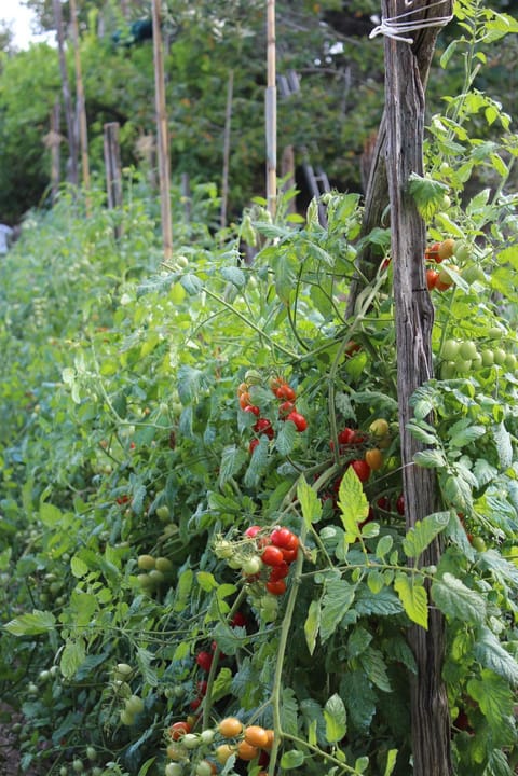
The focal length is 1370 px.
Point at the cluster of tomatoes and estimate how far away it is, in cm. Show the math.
Position in the image: (261, 564)
Endpoints: (253, 525), (274, 619)
Apparent span = sqrt((274 - 253)^2 + (619 - 525)^2) = 96 px
Actual span: about 14.3 cm
Depth = focal length * actual span / apparent span = 1370 * 14.3 / 96 = 204.1 cm
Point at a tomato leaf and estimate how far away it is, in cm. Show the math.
Position in the image: (352, 504)
Endpoints: (350, 467), (353, 541)
Apparent span = sqrt((353 - 350)^2 + (541 - 467)^2) = 74 px
Actual span: about 10.7 cm
Depth = focal length * actual span / apparent span = 1370 * 10.7 / 74 = 198.1 cm
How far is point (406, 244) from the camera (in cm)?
213.4
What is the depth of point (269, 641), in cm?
218.9
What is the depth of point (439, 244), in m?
2.265
